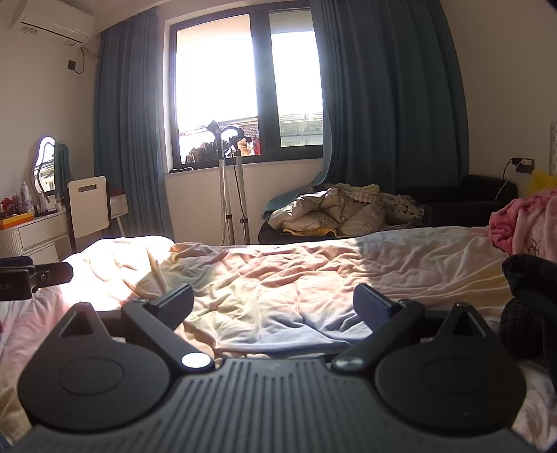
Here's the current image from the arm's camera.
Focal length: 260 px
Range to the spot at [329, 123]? Measured from the camera, the spot at [329, 123] is 159.9 cm away.
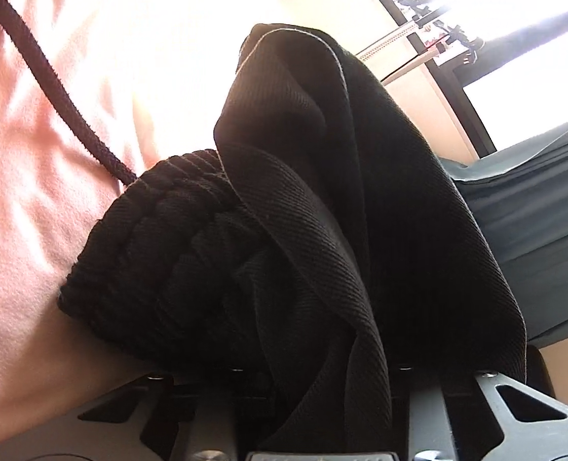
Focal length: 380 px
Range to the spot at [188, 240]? Measured from the camera, the spot at [188, 240] is 10.4 cm away.
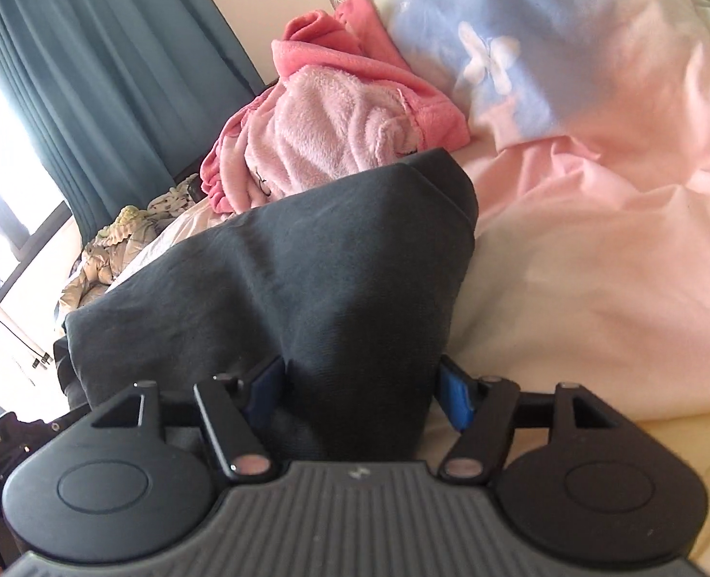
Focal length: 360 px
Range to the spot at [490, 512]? Measured from the camera, the spot at [490, 512] is 4.5 cm away.
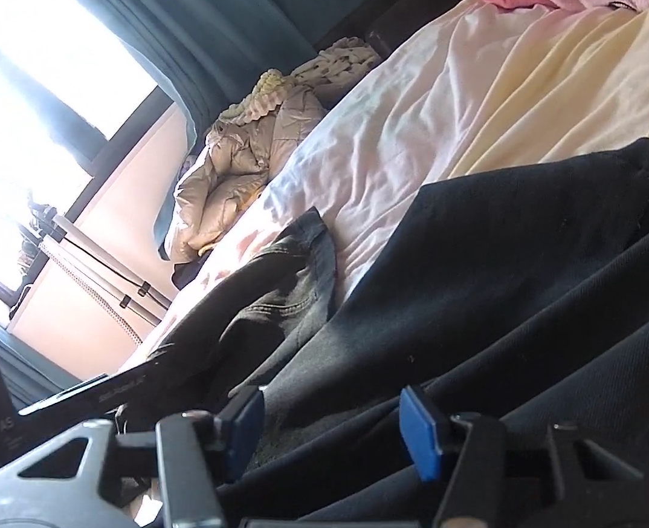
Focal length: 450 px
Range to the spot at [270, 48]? Measured from the camera, the spot at [270, 48] is 153.6 cm away.
